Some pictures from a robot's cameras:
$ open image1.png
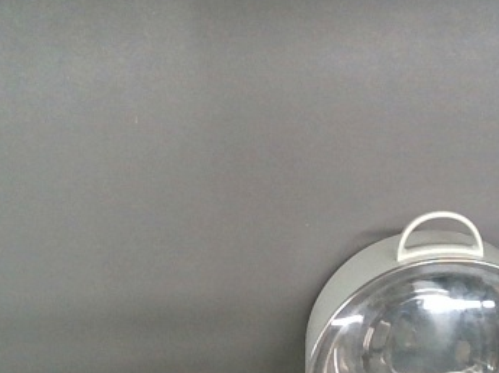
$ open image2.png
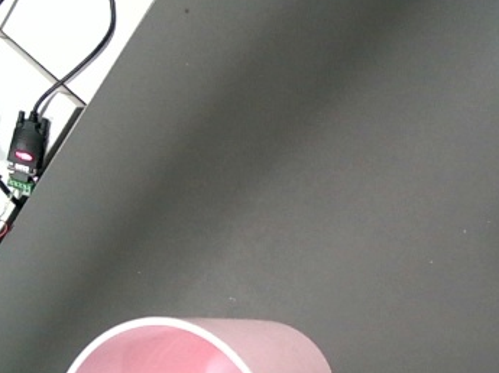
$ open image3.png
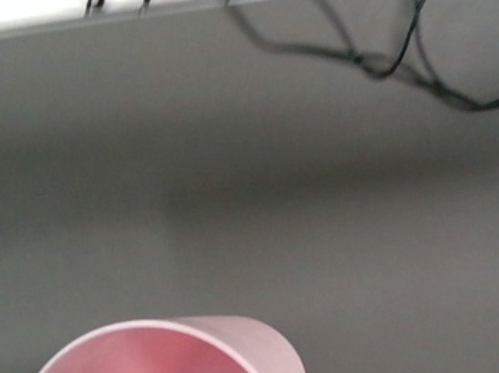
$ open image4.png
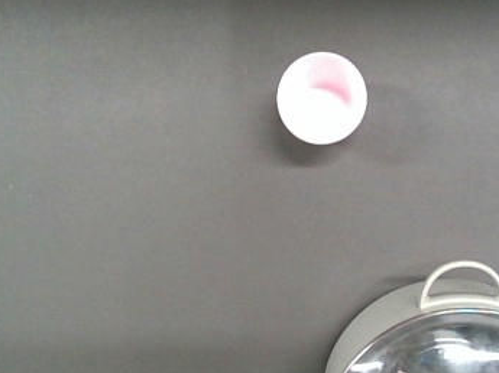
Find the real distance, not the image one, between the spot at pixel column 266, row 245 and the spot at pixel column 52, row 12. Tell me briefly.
Estimated: 12.5 inches.
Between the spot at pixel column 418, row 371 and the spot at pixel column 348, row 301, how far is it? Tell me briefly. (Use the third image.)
Looks like 3.9 inches.
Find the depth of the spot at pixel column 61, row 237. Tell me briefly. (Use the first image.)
24.0 inches, roughly.
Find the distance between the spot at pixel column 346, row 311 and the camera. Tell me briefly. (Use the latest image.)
Close to 22.2 inches.
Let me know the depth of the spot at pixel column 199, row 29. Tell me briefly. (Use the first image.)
Its depth is about 22.5 inches.
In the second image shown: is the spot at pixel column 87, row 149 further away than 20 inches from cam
Yes.
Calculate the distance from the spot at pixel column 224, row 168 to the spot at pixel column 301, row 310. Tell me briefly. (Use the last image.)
I get 6.5 inches.
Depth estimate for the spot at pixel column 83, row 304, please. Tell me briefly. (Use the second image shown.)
The depth is 25.3 inches.
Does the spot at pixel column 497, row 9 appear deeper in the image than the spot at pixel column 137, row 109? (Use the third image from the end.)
No.
